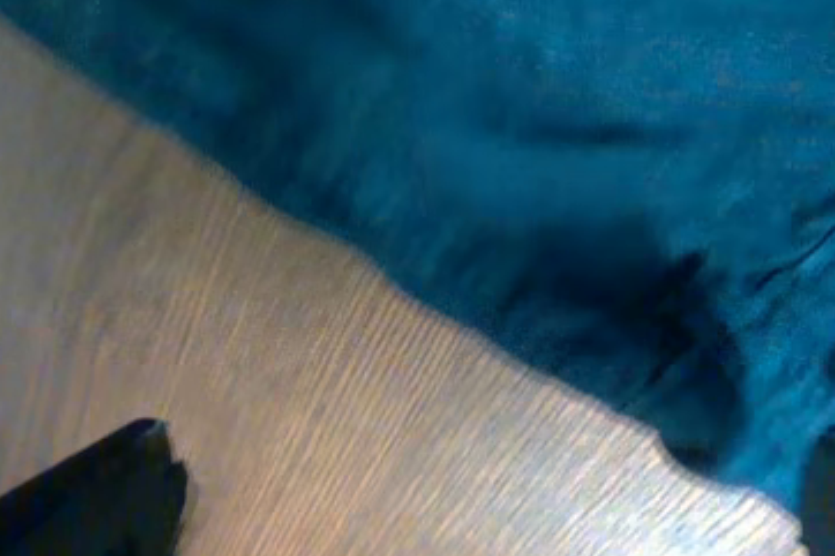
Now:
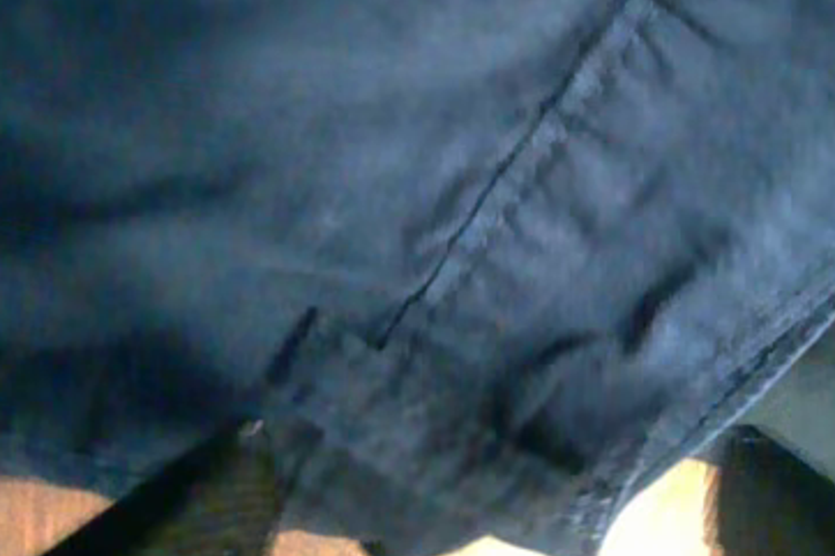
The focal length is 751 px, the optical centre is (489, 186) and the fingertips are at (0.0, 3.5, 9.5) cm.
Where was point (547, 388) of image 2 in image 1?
out of view
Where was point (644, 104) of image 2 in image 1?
out of view
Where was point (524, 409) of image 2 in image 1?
out of view
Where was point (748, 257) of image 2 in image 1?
out of view
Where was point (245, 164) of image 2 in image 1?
[681, 136]
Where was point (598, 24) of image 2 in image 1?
out of view
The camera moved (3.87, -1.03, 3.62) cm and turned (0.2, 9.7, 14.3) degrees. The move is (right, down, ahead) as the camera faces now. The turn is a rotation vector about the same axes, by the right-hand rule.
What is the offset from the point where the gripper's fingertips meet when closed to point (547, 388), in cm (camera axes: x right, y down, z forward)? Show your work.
Same point in image 1: out of view, so can't triangulate
Estimated depth ≈ 10.3 cm
Right of the camera = (x - centre x) · depth / focal length = (547 - 489) · 10.3 / 751 = 0.8 cm
Down from the camera = (y - centre y) · depth / focal length = (388 - 186) · 10.3 / 751 = 2.8 cm
Offset = (right, down, depth) - fingertips = (0.8, 2.8, 10.3) - (0.0, 3.5, 9.5) = (0.8, -0.7, 0.8) cm
Between the fingers? maybe
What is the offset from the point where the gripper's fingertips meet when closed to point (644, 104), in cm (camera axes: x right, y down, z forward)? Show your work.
Same point in image 1: out of view, so can't triangulate
Estimated depth ≈ 8.8 cm
Right of the camera = (x - centre x) · depth / focal length = (644 - 489) · 8.8 / 751 = 1.8 cm
Down from the camera = (y - centre y) · depth / focal length = (104 - 186) · 8.8 / 751 = -1.0 cm
Offset = (right, down, depth) - fingertips = (1.8, -1.0, 8.8) - (0.0, 3.5, 9.5) = (1.8, -4.5, -0.7) cm
Between the fingers? no
